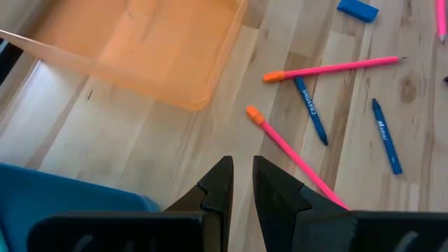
- the blue eraser at pixel (361,12) or the bright pink stick at pixel (267,127) nearest fingertips: bright pink stick
